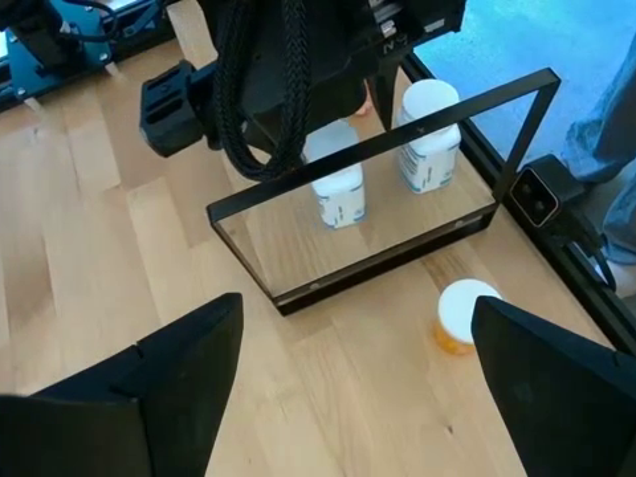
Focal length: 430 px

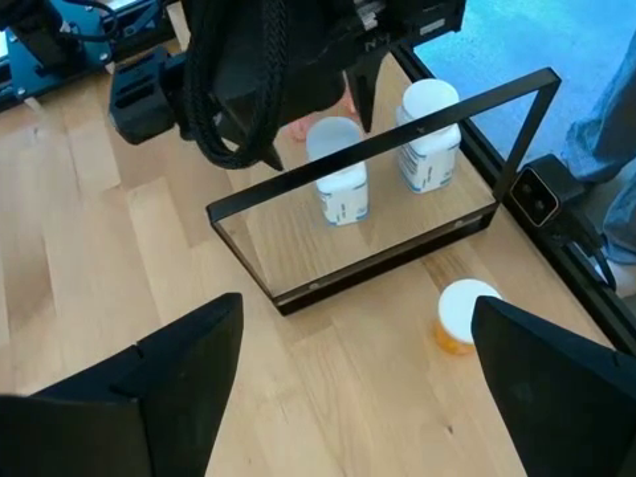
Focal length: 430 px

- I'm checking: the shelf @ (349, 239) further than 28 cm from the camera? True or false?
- True.
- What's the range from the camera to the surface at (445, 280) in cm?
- Close to 37.4 cm.
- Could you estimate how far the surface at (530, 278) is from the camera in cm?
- It's about 36.5 cm away.
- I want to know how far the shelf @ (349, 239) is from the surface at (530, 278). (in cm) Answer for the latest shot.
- Somewhere around 16.1 cm.
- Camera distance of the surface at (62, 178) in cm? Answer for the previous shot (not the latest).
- Around 48.5 cm.
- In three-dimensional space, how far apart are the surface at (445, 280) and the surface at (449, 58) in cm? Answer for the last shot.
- That's roughly 143.6 cm.
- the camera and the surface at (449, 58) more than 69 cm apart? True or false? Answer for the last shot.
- True.
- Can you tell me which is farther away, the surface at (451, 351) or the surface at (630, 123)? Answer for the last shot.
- The surface at (630, 123), by depth.
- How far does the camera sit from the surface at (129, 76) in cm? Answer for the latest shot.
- About 22.6 cm.
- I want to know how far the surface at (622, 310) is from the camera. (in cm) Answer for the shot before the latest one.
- That's 34.0 cm.
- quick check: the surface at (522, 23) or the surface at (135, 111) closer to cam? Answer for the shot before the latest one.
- The surface at (135, 111), I think.
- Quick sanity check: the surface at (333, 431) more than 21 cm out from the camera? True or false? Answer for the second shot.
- True.
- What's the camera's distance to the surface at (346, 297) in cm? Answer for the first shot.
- It's roughly 37.9 cm from the lens.
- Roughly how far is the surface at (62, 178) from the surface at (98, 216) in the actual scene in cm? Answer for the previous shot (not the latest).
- About 7.9 cm.
